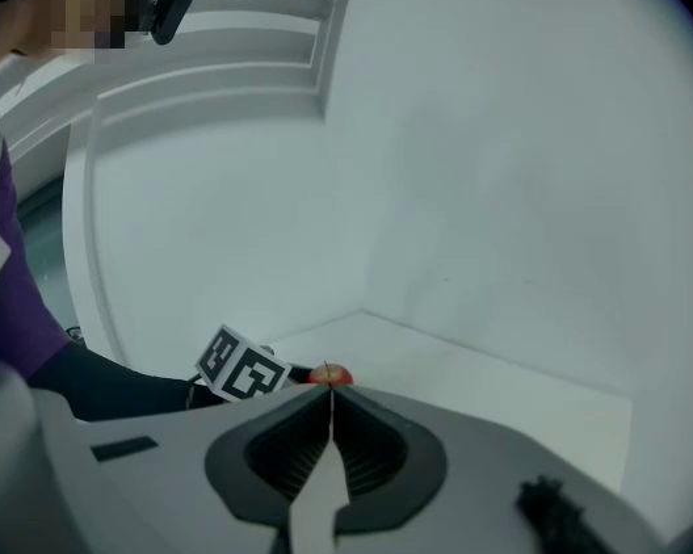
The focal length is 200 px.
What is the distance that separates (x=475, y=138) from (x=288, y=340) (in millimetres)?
733

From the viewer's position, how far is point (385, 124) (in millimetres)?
464

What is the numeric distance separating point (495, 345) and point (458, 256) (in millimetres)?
206

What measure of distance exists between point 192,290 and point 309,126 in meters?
0.77

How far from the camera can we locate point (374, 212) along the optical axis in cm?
60.3

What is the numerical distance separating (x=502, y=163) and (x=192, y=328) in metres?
0.91

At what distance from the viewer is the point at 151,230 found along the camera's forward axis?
469 millimetres

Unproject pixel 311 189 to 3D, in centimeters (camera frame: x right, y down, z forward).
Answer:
(-13.0, -33.5, 71.6)

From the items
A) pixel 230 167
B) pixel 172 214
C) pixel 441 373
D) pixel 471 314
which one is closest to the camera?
pixel 441 373

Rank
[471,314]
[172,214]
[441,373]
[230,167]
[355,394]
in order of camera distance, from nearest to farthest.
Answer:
[355,394] → [441,373] → [471,314] → [172,214] → [230,167]

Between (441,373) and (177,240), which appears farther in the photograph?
(177,240)

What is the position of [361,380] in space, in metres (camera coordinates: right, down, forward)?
(0.034, 0.217, 0.388)

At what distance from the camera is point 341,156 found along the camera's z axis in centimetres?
67.5

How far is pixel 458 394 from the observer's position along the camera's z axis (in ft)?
0.96

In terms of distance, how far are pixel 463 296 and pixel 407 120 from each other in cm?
43.4

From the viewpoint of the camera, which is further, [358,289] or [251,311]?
[358,289]

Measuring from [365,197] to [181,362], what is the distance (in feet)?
2.78

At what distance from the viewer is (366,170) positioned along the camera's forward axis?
1.913 ft

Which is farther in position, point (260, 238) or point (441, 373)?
point (260, 238)

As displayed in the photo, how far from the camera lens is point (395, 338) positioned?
1.762 feet

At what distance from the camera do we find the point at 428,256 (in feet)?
1.54

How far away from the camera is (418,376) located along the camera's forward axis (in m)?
0.37

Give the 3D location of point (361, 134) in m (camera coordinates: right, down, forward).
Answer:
(0.052, -0.451, 0.553)
